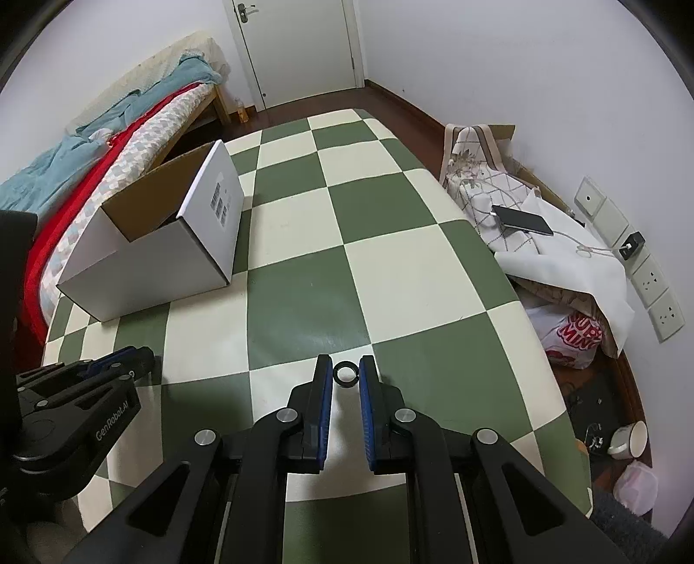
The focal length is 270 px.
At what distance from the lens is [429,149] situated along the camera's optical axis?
105.8 cm

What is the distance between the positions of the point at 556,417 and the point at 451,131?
2.156 ft

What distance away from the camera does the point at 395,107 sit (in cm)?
139.8

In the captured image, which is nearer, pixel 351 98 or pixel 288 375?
pixel 288 375

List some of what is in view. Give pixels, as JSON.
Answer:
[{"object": "ring", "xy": [347, 373]}]

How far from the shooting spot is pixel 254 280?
186mm

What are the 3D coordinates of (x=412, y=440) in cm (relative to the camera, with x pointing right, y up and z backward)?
(1.8, -4.0, -6.4)

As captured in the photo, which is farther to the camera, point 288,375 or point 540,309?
point 540,309

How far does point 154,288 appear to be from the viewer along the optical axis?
6.72 inches

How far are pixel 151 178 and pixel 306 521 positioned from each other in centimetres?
30.9

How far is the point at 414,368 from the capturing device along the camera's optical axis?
5.43 inches

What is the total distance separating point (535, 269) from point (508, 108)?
23.63 inches

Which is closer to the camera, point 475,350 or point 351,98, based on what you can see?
point 475,350

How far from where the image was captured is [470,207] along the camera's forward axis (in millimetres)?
546

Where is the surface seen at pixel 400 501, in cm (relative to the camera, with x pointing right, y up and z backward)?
(2.7, -10.2, -10.1)

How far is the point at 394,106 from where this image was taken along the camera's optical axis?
1.407 m

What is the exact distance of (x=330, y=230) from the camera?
0.664ft

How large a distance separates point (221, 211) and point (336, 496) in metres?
0.205
